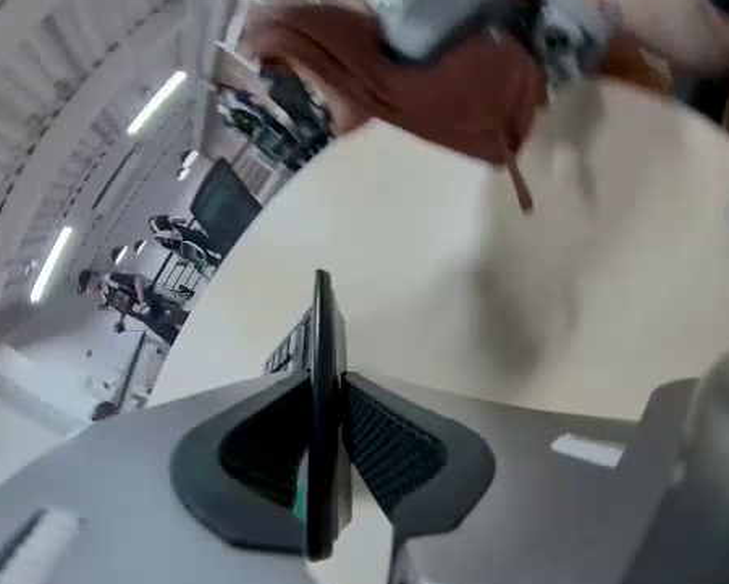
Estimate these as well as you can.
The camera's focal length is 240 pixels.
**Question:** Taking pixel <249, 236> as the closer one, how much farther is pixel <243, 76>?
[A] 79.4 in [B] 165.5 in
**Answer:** A

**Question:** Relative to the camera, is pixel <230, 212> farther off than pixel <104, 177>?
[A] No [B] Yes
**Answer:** A

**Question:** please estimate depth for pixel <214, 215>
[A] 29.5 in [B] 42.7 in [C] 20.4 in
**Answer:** B

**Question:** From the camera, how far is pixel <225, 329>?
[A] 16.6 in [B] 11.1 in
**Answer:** A

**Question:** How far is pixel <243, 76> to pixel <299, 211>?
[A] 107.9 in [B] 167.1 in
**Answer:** B

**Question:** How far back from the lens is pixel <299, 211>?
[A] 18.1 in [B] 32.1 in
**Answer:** A

